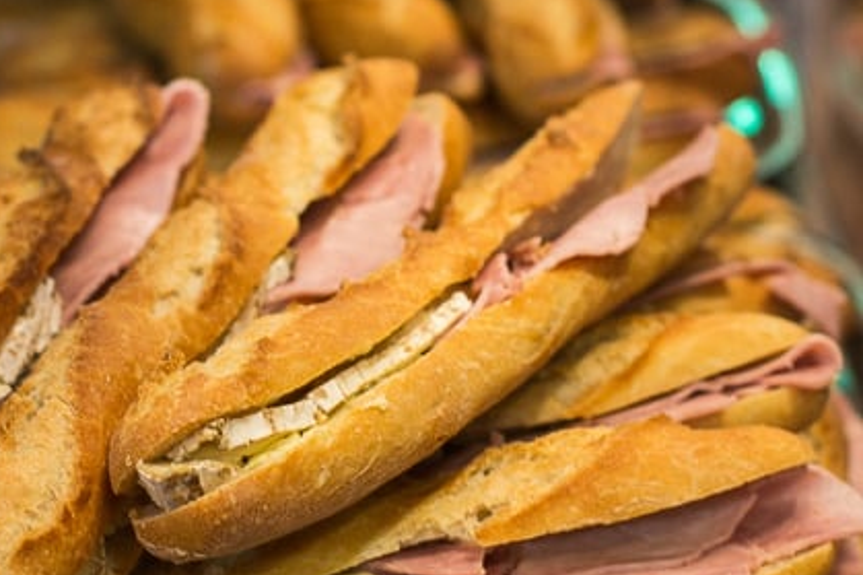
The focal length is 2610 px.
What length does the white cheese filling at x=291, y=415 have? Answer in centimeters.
9.7 cm or so.
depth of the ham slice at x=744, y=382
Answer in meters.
Approximately 0.776 m.
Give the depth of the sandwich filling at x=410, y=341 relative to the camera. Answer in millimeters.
Around 724 mm.
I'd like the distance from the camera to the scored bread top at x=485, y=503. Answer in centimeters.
72.7 cm or so.
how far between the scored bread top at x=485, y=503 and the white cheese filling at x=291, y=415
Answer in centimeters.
That's roughly 6.8 cm.
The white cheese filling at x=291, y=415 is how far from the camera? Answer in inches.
About 27.4 in.
